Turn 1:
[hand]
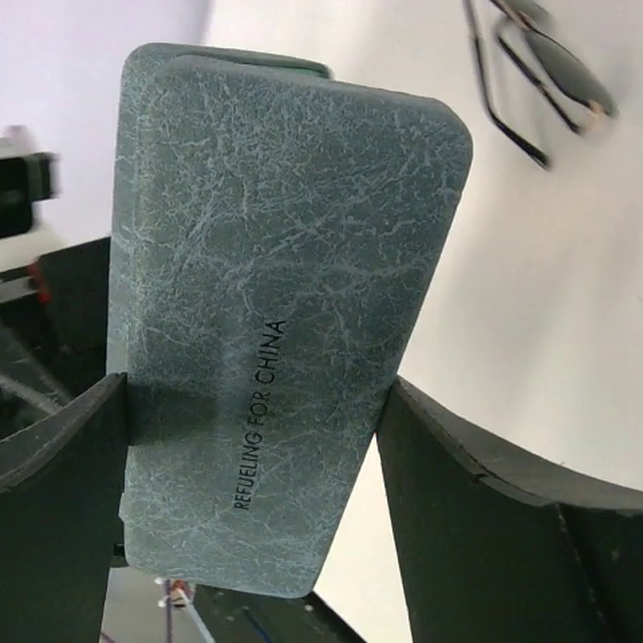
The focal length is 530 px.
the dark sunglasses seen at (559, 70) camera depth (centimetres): 27.1
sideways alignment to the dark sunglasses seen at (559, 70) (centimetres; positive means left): -16.3
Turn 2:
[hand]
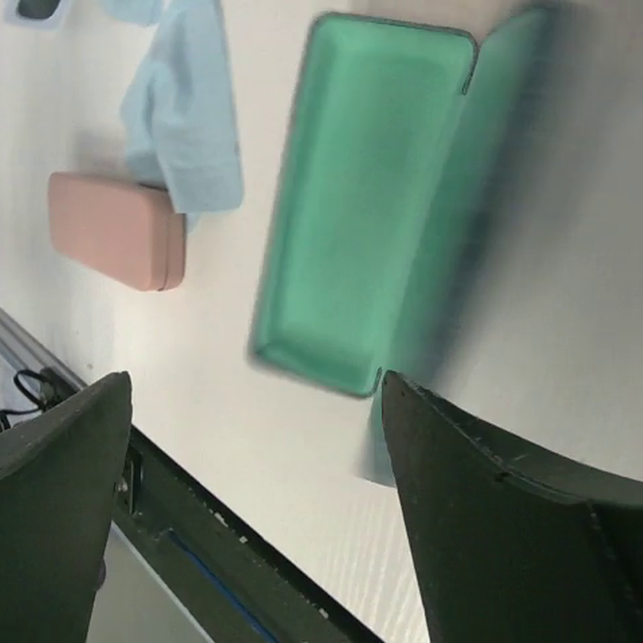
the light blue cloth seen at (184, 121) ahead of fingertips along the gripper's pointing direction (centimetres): 22.9
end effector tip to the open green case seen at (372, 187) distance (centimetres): 14.2
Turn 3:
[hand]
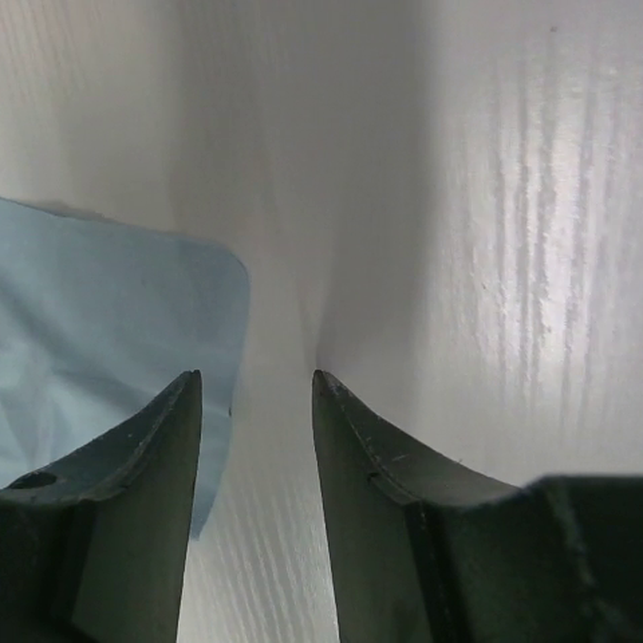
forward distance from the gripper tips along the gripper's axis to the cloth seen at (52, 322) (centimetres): 2.9
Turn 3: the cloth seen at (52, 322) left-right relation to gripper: left
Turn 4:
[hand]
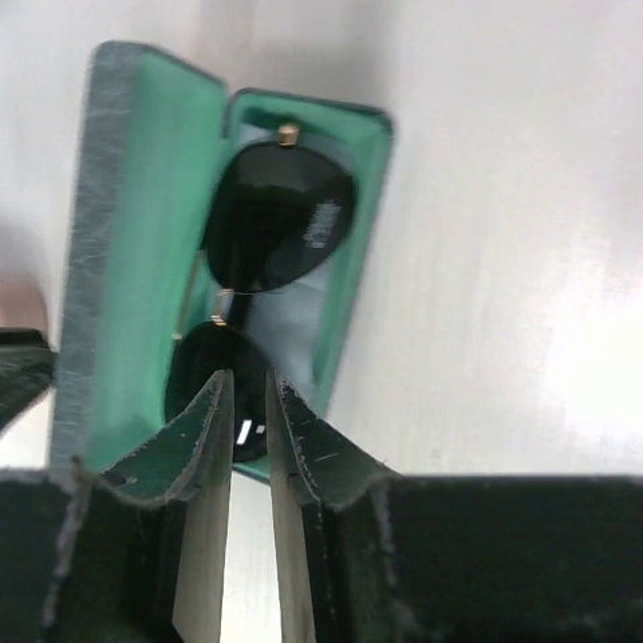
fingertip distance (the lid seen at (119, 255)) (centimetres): 6.0
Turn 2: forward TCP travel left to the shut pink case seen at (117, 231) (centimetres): 20.5
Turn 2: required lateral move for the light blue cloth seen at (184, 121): left
